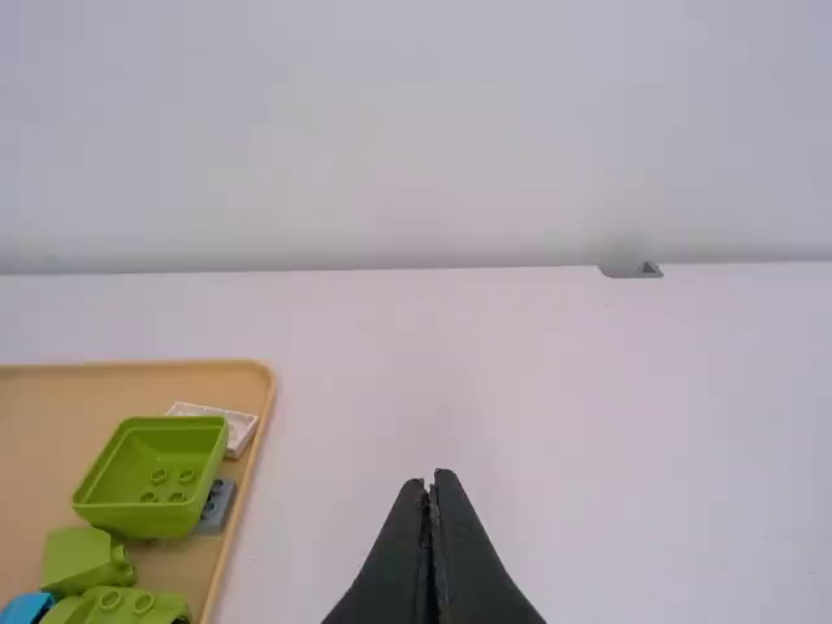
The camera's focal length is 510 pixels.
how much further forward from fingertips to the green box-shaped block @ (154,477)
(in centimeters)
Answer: 14.5 centimeters
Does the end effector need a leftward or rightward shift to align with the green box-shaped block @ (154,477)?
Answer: Left
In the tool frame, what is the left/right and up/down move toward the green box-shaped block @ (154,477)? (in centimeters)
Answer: Left 15.5 centimeters, down 13.4 centimeters
